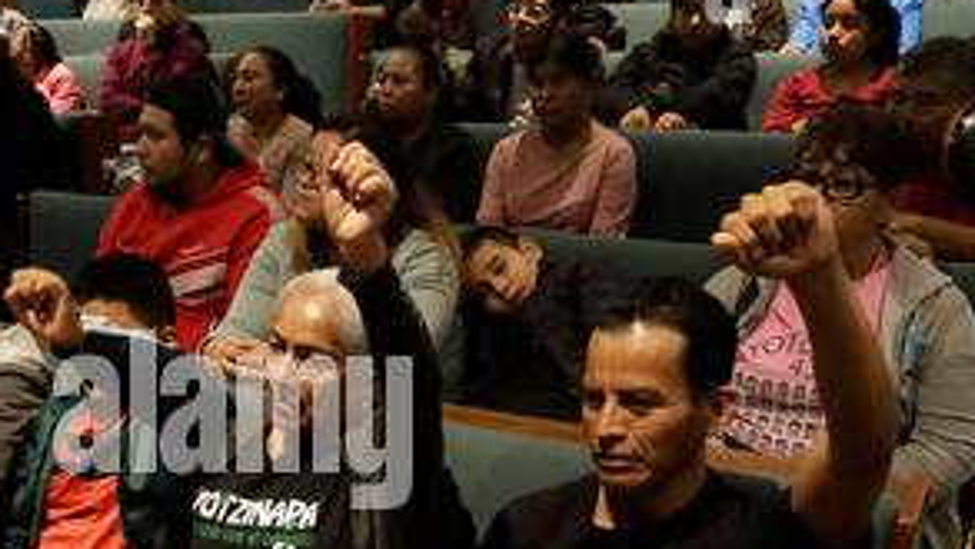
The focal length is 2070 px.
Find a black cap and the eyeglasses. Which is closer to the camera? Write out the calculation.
Black cap: at (194, 108), depth ~ 429.4 cm
Eyeglasses: at (836, 181), depth ~ 321.2 cm
Comparison: 321.2 < 429.4
Closer to the camera: eyeglasses
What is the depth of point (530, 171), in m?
4.549
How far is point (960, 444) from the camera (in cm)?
316.2
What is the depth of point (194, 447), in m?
3.184
